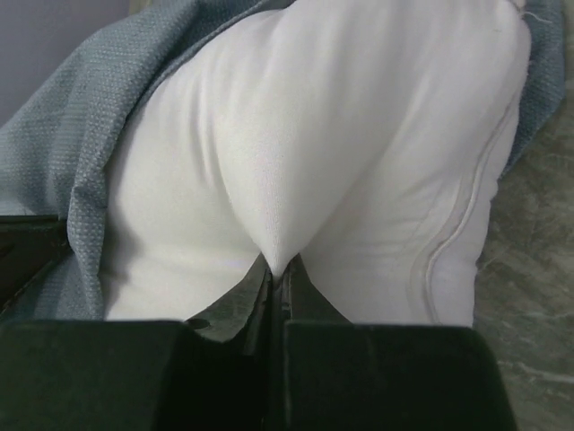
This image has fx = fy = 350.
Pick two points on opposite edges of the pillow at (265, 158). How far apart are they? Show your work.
Physical span ≈ 20.0 cm
Endpoints: (113, 155), (504, 163)
Span in pixels = sqrt((504 - 113)^2 + (163 - 155)^2) = 391 px
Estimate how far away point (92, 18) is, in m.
0.545
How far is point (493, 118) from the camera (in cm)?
15.5
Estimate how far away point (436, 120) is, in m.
0.149
